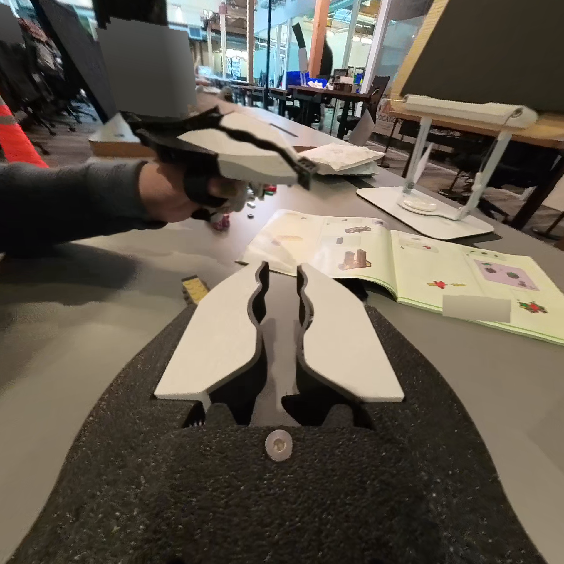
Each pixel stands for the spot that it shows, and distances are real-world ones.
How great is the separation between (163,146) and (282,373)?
0.187m

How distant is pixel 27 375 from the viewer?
0.163 m

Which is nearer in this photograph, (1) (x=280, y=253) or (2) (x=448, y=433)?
(2) (x=448, y=433)

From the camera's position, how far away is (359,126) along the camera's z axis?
3069 mm

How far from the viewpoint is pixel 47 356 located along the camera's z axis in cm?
17.5

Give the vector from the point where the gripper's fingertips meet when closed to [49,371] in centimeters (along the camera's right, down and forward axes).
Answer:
(-16.3, 7.3, 2.3)

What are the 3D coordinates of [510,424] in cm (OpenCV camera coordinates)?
(16.1, 10.1, 16.7)

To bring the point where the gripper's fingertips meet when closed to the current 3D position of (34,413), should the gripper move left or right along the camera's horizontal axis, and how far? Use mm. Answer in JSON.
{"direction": "left", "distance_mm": 153}

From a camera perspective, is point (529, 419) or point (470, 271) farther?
point (470, 271)

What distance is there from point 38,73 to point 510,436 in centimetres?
550.3

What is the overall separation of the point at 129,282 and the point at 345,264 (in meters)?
0.236

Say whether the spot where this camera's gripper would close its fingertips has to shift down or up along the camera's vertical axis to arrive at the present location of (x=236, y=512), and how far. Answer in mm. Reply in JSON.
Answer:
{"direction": "down", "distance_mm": 50}

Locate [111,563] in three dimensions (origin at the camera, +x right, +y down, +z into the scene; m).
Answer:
(-0.026, 0.043, 0.036)

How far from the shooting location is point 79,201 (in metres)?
0.227

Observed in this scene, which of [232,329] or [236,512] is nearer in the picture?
[236,512]

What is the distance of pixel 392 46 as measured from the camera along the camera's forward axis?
443.3 centimetres

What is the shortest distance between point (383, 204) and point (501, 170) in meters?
2.125

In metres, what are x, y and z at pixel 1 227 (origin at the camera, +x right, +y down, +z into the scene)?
(-0.269, -0.052, 0.227)

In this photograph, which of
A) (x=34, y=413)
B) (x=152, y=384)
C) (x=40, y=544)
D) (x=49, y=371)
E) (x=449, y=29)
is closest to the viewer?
(x=40, y=544)

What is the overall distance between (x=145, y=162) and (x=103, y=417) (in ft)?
0.775

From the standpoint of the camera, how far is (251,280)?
0.108 meters

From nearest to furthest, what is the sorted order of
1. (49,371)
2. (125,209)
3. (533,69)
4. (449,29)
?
(49,371), (125,209), (533,69), (449,29)

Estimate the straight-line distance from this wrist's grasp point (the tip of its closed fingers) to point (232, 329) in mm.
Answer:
69

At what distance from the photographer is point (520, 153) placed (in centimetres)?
151.3

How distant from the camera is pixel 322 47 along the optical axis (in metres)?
4.230

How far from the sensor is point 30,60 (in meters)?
2.973

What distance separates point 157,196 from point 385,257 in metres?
0.261
